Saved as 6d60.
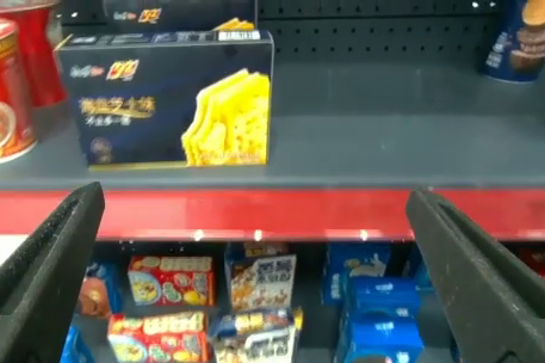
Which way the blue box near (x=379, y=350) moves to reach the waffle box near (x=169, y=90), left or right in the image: left.
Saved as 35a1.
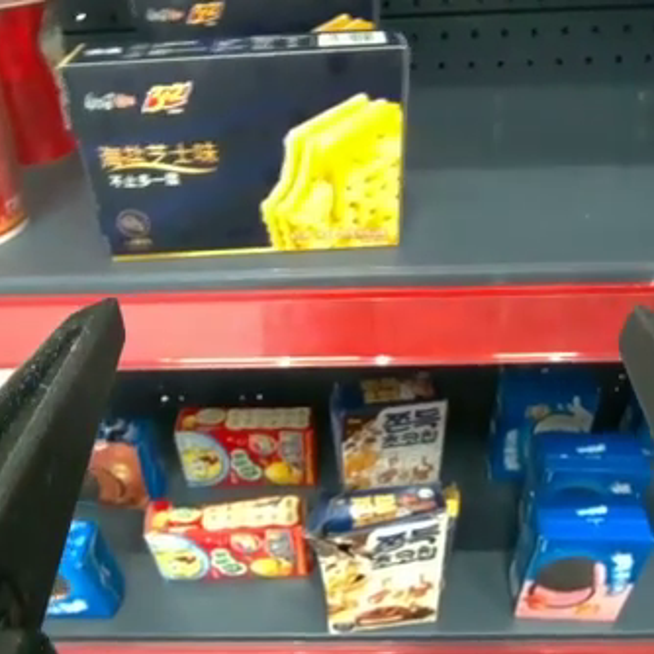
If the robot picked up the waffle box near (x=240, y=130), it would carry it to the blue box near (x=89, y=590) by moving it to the left in the frame.
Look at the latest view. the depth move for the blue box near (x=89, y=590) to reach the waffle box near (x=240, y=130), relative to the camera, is closer
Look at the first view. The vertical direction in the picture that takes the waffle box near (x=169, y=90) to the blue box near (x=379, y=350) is down.
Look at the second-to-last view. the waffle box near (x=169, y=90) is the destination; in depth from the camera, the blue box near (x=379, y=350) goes closer
